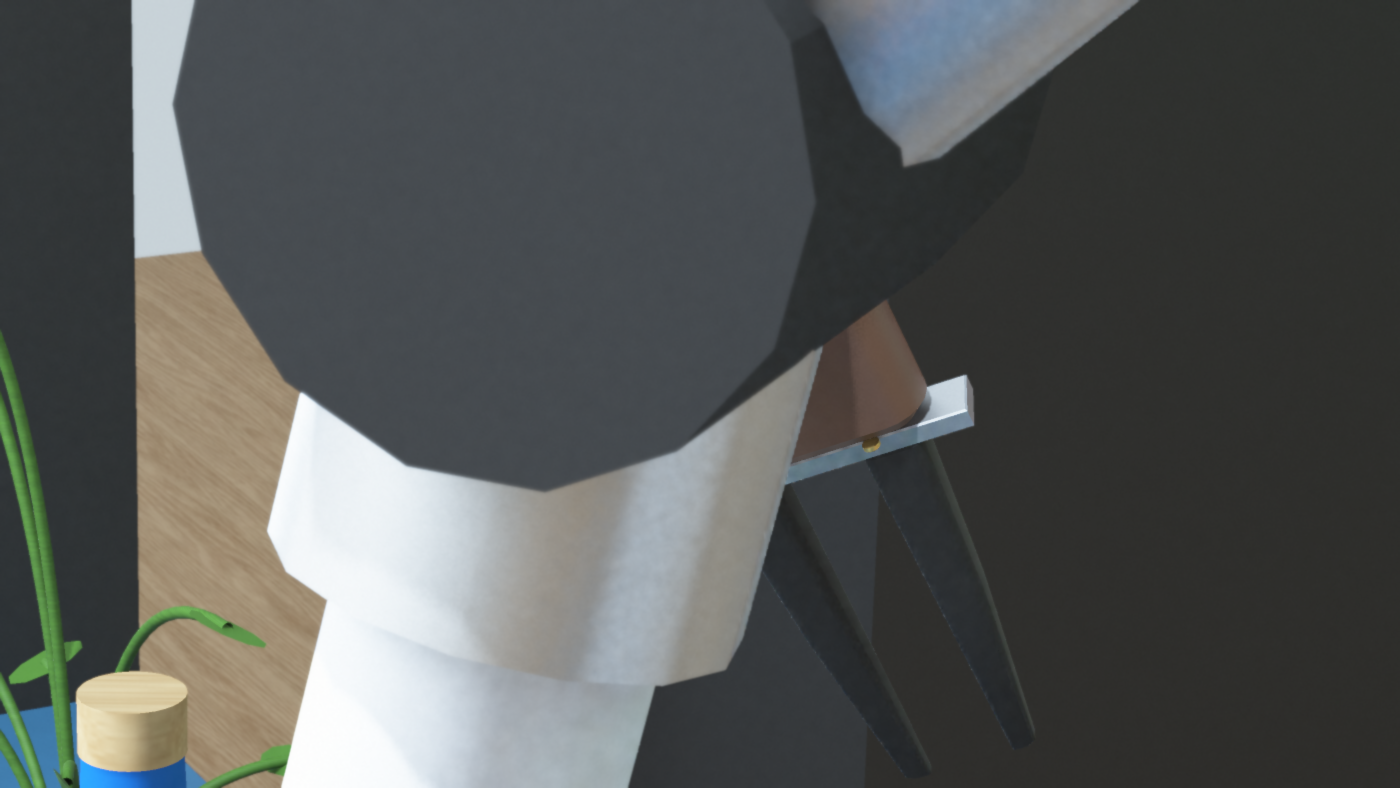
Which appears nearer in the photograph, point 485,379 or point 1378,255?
point 485,379

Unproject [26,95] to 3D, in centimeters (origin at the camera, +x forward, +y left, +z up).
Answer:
(174.9, 29.7, 13.2)

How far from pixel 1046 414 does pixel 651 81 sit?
146.9 cm

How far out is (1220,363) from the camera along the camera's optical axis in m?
1.951

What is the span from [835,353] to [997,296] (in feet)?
2.783

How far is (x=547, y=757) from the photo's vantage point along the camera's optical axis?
0.503 meters

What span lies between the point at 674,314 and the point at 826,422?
0.590m

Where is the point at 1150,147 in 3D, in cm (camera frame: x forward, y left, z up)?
(189.1, -21.5, 11.7)

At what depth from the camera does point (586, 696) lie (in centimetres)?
50.3

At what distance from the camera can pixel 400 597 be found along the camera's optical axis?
0.489 meters

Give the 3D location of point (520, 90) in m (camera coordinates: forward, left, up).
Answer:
(0.456, 0.021, 0.035)

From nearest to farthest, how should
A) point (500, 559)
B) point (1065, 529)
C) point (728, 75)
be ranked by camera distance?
point (728, 75), point (500, 559), point (1065, 529)

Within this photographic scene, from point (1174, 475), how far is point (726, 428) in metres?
1.489

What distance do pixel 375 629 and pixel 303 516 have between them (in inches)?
0.68

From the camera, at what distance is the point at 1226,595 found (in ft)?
6.550

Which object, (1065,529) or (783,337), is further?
(1065,529)

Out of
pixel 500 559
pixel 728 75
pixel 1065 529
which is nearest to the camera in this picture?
pixel 728 75

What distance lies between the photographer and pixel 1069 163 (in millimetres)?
1870

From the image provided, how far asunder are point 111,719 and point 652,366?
2.088ft

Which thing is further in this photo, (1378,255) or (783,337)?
(1378,255)

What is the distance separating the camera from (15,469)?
1299 mm

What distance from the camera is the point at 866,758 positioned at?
191.4 cm

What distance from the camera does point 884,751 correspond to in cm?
191.8
